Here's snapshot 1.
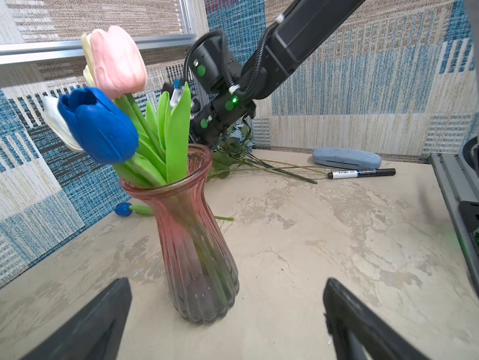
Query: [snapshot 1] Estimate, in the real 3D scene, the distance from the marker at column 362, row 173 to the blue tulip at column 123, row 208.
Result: 61.1 cm
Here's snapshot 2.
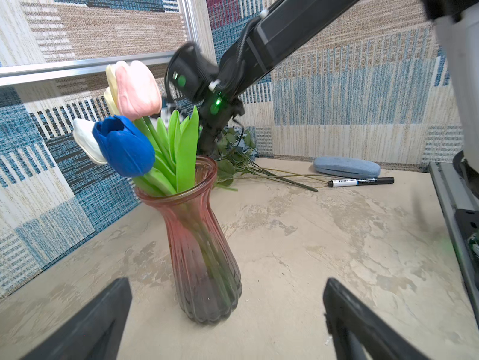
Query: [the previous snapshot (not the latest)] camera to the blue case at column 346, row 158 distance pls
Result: 54.7 cm
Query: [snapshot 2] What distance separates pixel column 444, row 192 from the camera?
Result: 47.1 cm
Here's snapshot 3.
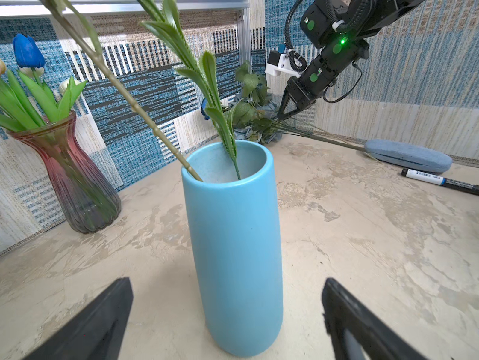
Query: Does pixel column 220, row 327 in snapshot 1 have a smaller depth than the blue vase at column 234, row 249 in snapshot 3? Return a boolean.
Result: false
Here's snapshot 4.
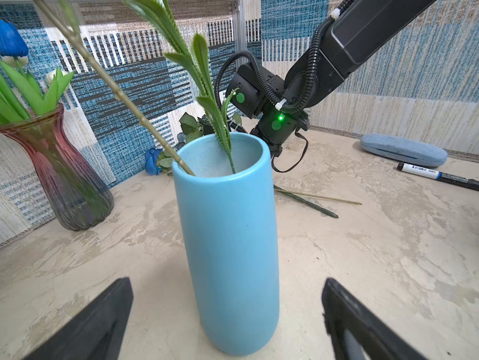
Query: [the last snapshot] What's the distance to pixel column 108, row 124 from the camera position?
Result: 49.5 cm
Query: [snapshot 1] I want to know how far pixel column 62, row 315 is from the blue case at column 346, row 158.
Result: 66.9 cm
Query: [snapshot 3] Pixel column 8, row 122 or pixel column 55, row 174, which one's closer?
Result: pixel column 8, row 122
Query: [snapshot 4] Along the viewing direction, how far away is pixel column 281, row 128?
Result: 32.4 cm
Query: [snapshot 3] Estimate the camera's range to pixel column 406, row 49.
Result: 50.0 cm
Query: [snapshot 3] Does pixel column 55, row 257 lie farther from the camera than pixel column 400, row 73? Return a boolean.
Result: false
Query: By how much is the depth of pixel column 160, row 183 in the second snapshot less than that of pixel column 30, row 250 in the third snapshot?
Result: 19.2 cm
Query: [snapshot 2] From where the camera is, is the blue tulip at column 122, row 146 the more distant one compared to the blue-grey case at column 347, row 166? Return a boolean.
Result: false
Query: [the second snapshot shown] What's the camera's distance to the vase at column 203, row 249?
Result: 25.5 cm
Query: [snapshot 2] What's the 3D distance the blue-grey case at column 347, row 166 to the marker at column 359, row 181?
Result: 5.0 cm
